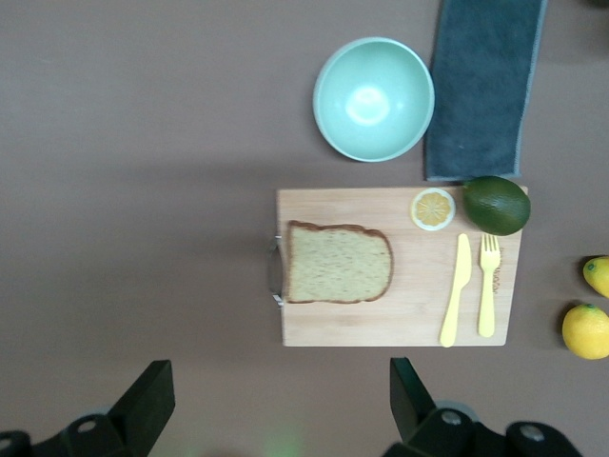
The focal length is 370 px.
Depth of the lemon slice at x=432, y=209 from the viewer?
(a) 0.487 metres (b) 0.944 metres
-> a
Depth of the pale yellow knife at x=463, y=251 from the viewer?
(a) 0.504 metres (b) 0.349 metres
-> a
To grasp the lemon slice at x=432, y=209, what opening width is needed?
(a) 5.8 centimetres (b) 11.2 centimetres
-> a
